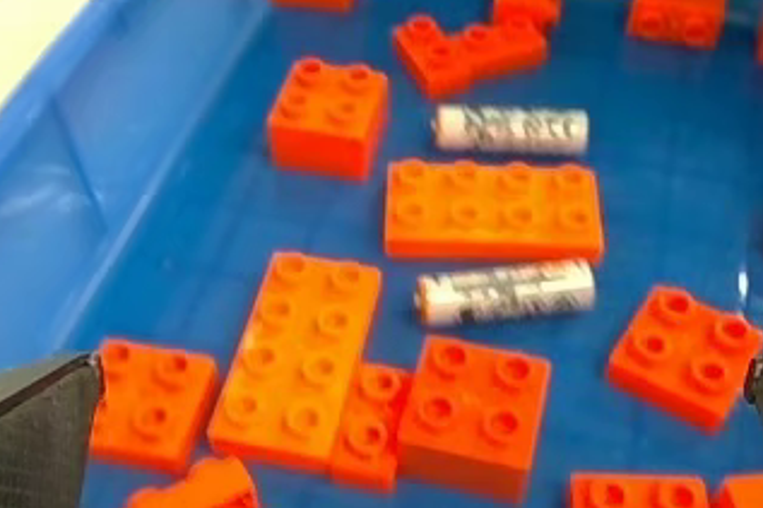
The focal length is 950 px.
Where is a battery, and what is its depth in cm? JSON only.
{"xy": [540, 287], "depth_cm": 24.6}
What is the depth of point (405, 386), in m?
0.23
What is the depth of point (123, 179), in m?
0.27
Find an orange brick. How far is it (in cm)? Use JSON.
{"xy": [278, 412], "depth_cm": 22.7}
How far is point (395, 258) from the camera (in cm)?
26.6
